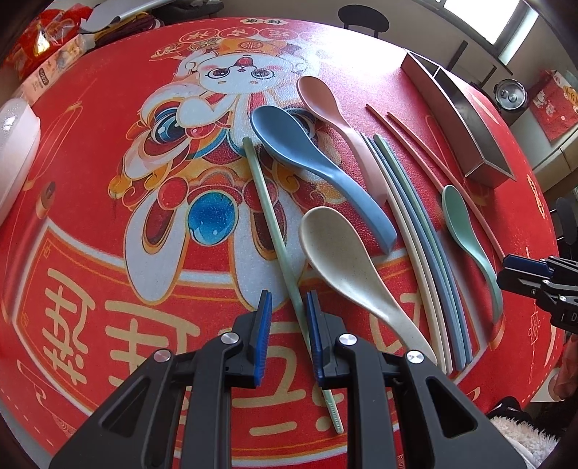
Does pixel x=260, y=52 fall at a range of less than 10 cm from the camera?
Nope.

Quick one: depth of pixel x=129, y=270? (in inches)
4.8 in.

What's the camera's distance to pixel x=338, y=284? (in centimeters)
12.6 cm.

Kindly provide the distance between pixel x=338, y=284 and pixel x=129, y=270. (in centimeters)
13.6 cm.

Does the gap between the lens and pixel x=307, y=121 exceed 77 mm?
Yep.

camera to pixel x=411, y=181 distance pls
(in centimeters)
17.6 cm.

